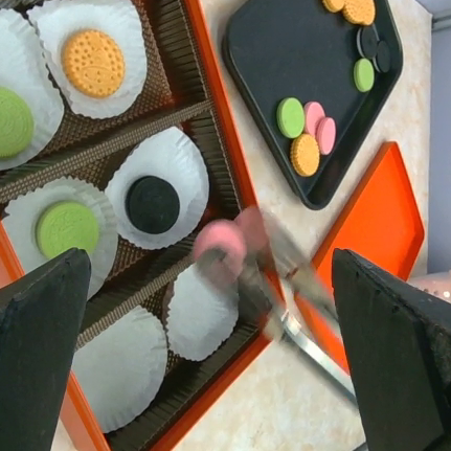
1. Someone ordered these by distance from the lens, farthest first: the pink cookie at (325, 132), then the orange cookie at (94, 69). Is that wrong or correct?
correct
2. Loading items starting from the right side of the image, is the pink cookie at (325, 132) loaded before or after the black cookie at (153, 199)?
before
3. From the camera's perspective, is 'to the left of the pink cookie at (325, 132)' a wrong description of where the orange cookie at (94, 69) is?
no
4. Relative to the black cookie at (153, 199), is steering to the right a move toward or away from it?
away from
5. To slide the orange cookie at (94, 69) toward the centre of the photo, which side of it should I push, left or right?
left
